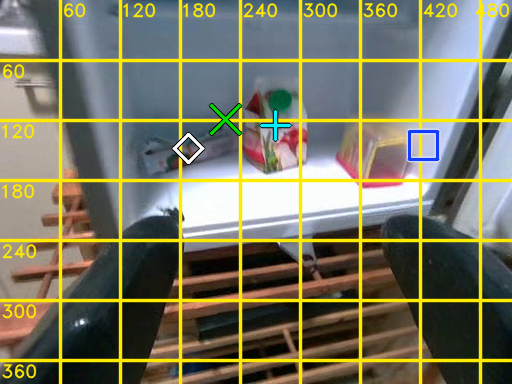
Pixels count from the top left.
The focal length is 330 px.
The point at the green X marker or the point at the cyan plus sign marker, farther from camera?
That's the point at the green X marker.
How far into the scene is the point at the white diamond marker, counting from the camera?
I'd estimate 42.8 centimeters.
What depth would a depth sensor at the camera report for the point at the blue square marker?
Somewhere near 40.9 centimeters.
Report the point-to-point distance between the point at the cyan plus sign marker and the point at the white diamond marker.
Around 11.8 centimeters.
